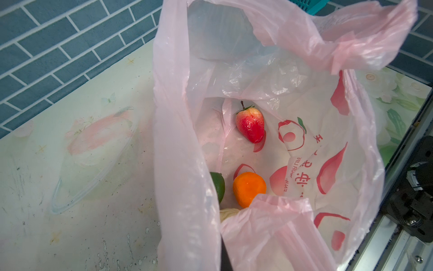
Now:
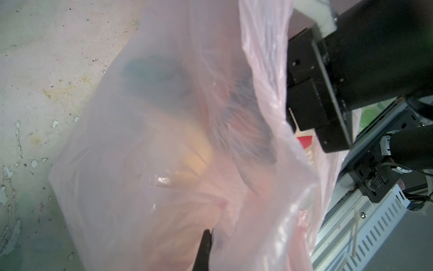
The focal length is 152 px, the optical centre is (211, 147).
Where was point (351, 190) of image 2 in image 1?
[396, 232]
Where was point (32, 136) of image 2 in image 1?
[136, 242]
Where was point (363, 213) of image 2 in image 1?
[418, 257]
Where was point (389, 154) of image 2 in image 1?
[420, 188]
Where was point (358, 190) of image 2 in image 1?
[404, 231]
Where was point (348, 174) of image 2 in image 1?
[385, 217]
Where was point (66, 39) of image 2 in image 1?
[145, 171]
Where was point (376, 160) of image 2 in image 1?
[410, 197]
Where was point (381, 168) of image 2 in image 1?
[419, 203]
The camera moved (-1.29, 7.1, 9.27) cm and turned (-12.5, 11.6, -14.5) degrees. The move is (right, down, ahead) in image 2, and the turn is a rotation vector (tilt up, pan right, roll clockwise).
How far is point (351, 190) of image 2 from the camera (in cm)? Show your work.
Same point in image 1: (396, 232)
Lens distortion: small, but non-square pixels can throw off triangulation
Depth ≈ 25.3 cm
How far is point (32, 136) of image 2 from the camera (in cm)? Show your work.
Same point in image 1: (136, 242)
Lens distortion: small, but non-square pixels can throw off triangulation
Depth ≈ 18.2 cm
